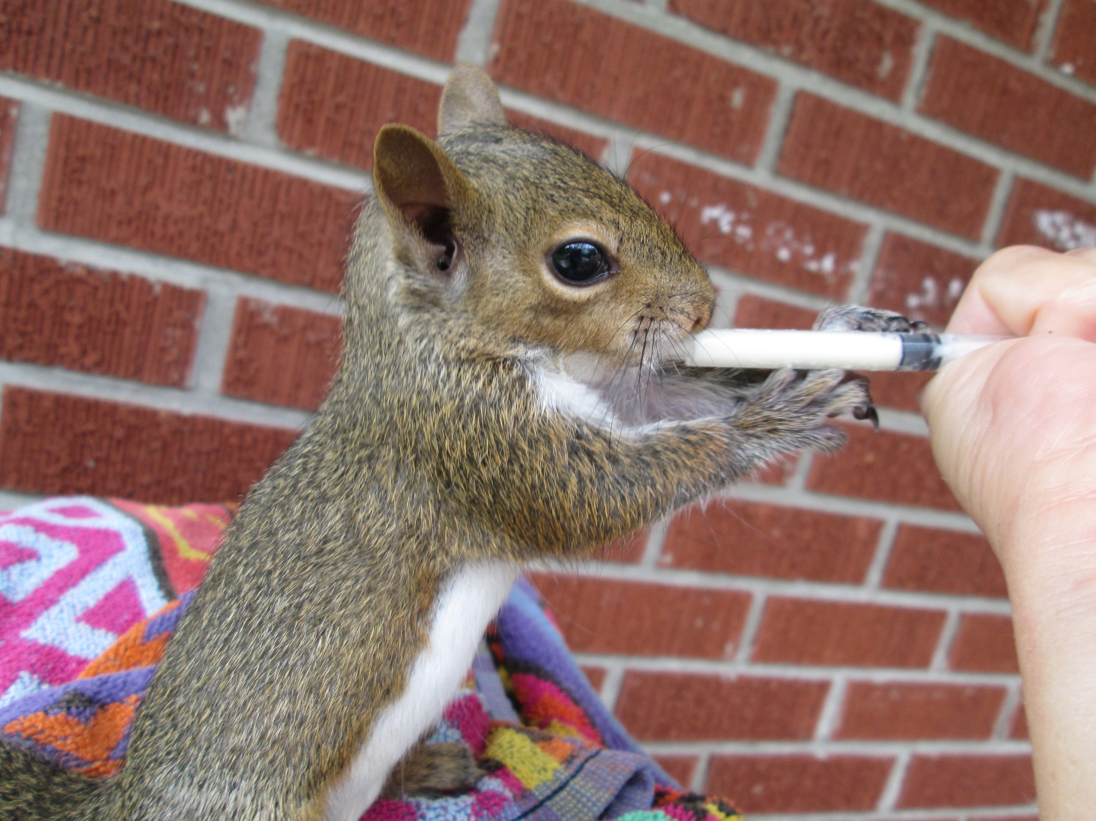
**Tell me the distance from the viewpoint to the red brick at (193, 204). [inches] Answer in JSON.**
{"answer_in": 19.3}

